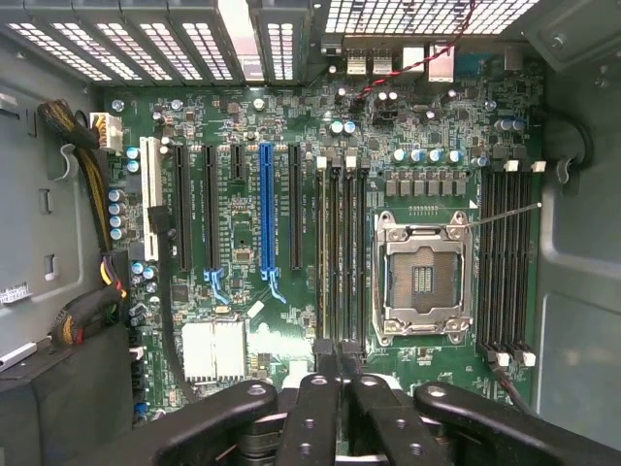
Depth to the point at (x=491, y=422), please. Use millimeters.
The camera is 87 millimeters from the point at (x=491, y=422).
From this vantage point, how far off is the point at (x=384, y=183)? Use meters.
Roughly 0.284 meters from the viewpoint.
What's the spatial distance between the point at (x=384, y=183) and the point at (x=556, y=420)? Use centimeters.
My estimate is 21.7 centimeters.
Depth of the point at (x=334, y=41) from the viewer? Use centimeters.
Approximately 24.6 centimeters.
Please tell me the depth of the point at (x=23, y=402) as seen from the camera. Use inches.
I'd say 6.6 inches.
